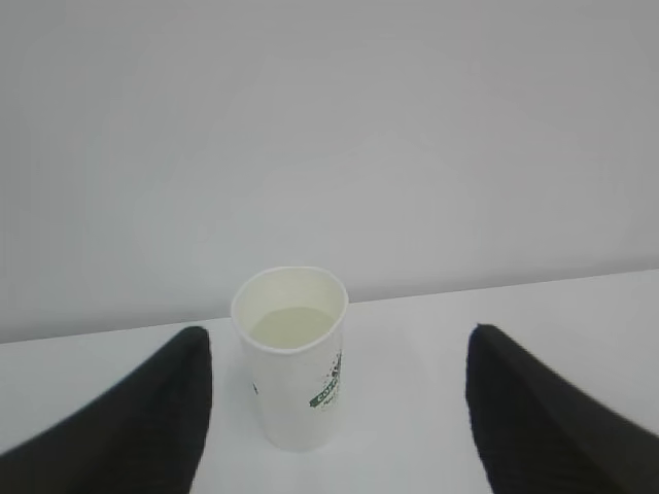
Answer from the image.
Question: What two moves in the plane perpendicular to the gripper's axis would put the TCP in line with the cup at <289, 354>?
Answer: Left by 2.7 cm and down by 10.6 cm.

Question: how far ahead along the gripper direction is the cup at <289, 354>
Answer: 15.6 cm.

